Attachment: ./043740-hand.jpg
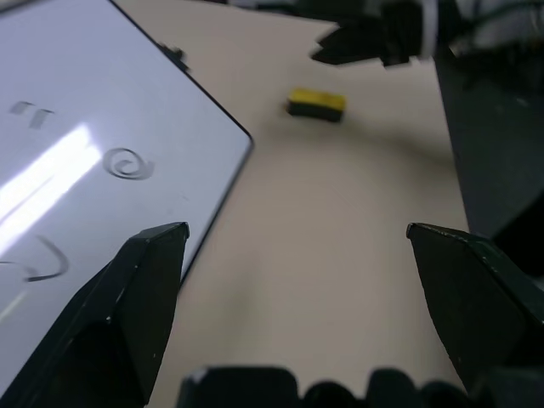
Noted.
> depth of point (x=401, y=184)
336 mm.
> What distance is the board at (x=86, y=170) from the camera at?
206 mm.
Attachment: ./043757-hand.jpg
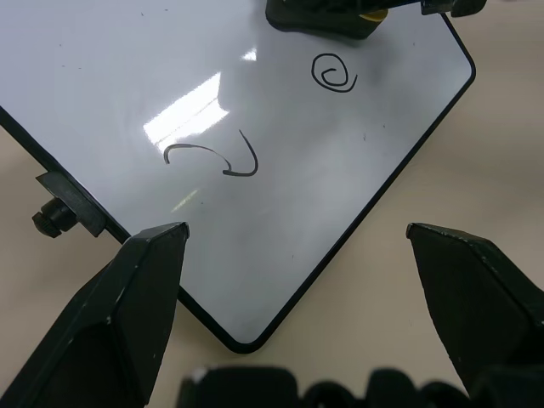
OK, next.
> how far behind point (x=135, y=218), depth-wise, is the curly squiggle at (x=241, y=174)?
23 mm.
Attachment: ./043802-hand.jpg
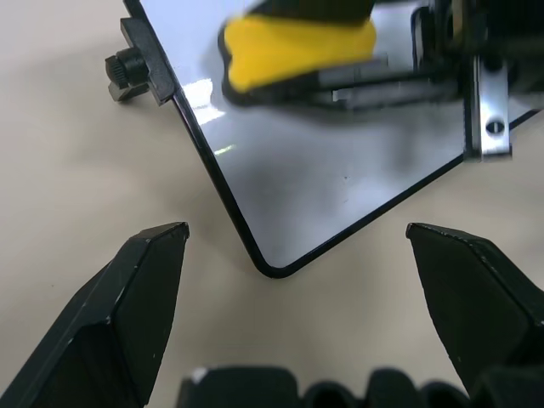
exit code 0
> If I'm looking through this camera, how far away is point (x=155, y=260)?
76 mm.
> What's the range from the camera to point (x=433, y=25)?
128 mm.
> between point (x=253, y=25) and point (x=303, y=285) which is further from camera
Point (x=303, y=285).
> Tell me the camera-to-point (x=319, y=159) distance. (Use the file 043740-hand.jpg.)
349 mm.
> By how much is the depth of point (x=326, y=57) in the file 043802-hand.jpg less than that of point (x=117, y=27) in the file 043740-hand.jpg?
134 mm.
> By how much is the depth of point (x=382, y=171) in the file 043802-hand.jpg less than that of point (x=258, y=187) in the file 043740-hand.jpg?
130 mm.
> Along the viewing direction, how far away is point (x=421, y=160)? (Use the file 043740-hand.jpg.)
366 mm.
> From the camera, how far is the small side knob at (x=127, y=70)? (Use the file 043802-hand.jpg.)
125 mm.
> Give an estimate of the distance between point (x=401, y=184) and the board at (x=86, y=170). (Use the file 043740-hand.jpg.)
277 mm.
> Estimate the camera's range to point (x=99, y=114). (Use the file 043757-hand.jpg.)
148 mm.
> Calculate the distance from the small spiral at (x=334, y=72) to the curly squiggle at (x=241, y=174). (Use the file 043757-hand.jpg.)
91 mm.
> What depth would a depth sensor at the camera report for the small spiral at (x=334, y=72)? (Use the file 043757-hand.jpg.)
206 mm.
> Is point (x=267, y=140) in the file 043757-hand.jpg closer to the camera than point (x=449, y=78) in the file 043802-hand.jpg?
No.
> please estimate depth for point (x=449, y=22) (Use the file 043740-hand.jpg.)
307 mm.
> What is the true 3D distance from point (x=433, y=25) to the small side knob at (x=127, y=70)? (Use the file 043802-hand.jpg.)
119 mm.
